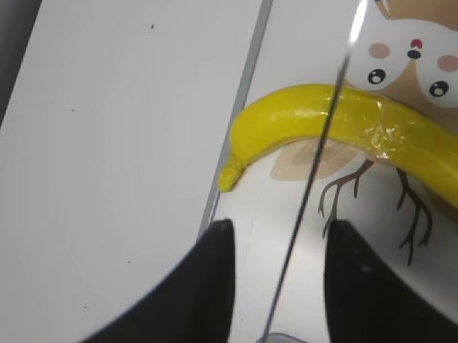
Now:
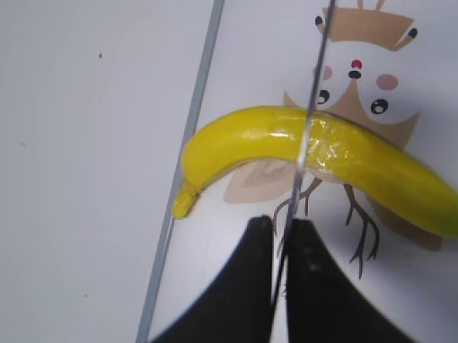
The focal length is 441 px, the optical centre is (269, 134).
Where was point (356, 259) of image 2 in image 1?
[407, 244]
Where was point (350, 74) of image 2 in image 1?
[409, 53]
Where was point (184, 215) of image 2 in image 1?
[229, 188]
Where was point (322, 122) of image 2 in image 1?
[379, 104]
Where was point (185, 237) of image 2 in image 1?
[230, 212]
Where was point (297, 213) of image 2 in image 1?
[345, 194]
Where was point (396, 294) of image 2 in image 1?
[447, 284]
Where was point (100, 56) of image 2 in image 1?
[151, 27]
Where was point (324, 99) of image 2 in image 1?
[380, 78]
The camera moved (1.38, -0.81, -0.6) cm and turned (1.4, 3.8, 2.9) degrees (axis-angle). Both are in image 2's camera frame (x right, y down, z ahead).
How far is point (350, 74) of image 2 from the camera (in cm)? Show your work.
Same point in image 1: (409, 53)
Lens distortion: small
Corrected for the turn = (409, 53) rotated by (-1.4, -3.8, -2.9) degrees = (373, 59)
Disparity in x = 373 - 350 = 23 px
Pixels from centre = 373 - 269 = 104 px
Depth = (focal length * move right - pixels from centre * move ahead) / disparity = (441 * 1.38 - 104 * (-0.6)) / 23 = (608.58 - (-62.4)) / 23 = 670.98 / 23 = 29.2 cm
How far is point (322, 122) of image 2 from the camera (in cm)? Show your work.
Same point in image 1: (379, 104)
Lens distortion: small
Corrected for the turn = (379, 104) rotated by (-1.4, -3.8, -2.9) degrees = (347, 110)
Disparity in x = 347 - 322 = 25 px
Pixels from centre = 347 - 269 = 78 px
Depth = (focal length * move right - pixels from centre * move ahead) / disparity = (441 * 1.38 - 78 * (-0.6)) / 25 = (608.58 - (-46.8)) / 25 = 655.38 / 25 = 26.2 cm
